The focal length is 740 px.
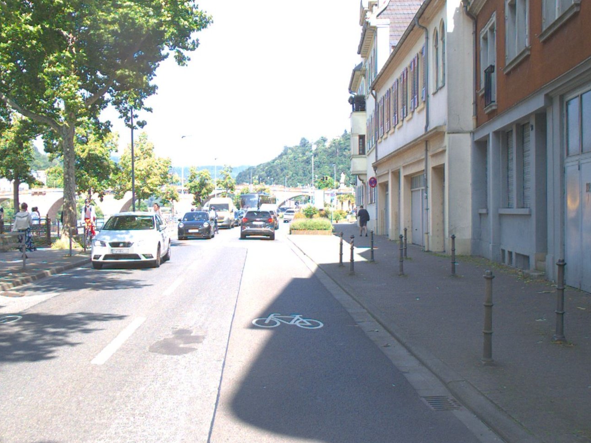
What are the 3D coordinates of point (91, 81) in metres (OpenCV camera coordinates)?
(-7.40, -4.84, 26.62)

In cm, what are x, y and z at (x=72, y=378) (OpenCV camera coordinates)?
(-199, 134, 656)

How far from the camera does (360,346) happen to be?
8.50 metres

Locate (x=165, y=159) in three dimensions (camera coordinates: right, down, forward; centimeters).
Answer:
(-1115, -503, 6285)

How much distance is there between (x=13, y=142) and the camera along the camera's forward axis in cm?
3734

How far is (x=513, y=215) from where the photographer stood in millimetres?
18411

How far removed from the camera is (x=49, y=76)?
25613 mm

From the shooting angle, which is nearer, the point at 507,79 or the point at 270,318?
the point at 270,318

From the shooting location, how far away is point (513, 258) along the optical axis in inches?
720

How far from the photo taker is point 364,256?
2201cm

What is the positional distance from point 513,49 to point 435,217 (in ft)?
27.3

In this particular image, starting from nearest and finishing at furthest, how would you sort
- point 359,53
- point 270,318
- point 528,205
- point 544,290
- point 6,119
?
point 270,318, point 544,290, point 528,205, point 6,119, point 359,53

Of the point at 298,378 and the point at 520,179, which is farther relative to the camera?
the point at 520,179

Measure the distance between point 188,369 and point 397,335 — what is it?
3107mm

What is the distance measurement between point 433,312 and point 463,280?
4.31m

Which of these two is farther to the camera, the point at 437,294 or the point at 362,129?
the point at 362,129

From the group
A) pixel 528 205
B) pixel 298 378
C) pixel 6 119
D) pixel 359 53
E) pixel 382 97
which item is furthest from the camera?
pixel 359 53

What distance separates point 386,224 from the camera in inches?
1606

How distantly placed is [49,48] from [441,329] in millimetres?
19823

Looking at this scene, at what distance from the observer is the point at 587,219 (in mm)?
12899

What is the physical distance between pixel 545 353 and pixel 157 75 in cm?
2594

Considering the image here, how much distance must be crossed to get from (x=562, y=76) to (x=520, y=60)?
3.73 m

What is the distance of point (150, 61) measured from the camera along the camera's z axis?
29583 millimetres
